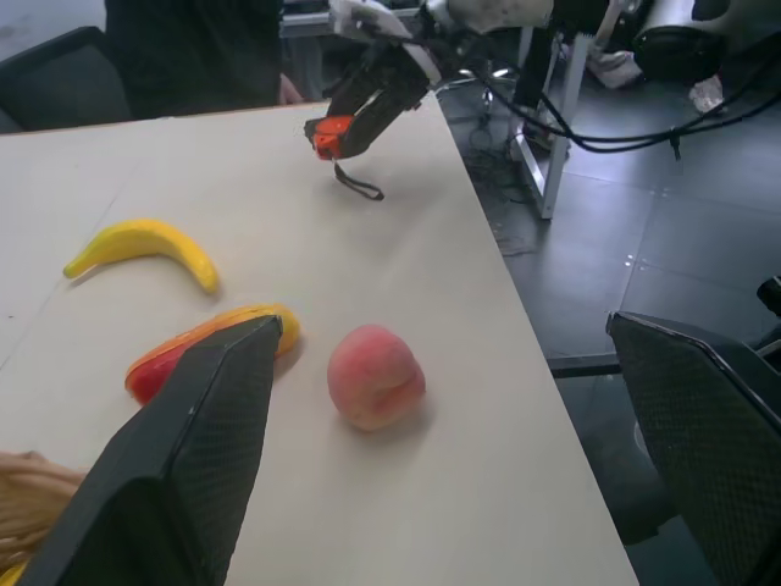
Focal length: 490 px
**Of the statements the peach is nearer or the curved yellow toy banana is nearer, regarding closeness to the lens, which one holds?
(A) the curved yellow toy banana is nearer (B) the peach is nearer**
(B)

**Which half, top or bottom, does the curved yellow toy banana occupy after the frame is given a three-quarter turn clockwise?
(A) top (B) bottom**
(B)

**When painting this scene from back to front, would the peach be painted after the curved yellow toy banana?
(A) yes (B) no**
(A)

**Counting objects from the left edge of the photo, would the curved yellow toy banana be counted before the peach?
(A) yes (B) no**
(A)

